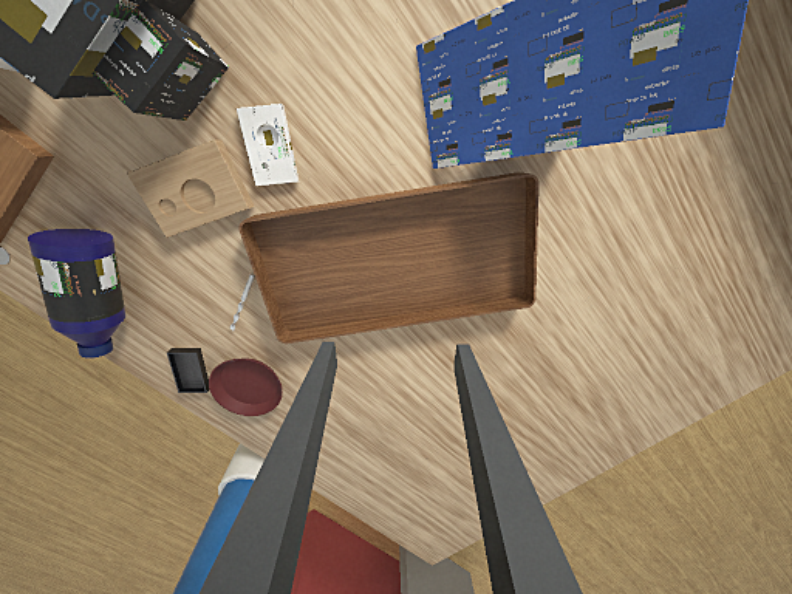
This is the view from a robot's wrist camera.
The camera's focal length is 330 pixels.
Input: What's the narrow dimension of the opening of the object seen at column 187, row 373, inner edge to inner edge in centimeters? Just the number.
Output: 3
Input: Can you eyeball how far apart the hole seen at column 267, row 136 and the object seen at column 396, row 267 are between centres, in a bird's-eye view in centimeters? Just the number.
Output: 18
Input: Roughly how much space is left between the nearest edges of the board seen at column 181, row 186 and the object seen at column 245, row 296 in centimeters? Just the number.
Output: 7
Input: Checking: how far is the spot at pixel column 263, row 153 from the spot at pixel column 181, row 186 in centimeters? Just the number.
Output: 9
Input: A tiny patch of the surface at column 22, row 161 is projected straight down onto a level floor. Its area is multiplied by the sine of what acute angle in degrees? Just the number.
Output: 89
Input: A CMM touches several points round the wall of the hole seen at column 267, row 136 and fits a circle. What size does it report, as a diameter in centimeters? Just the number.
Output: 2
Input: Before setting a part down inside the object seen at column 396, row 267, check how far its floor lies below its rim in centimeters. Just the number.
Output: 3
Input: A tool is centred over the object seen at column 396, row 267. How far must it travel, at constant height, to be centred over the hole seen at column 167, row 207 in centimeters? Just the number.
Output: 24
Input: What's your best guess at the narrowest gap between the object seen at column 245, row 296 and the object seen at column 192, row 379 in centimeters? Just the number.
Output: 5
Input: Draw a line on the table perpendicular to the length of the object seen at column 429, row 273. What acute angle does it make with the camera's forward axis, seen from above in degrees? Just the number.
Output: 9
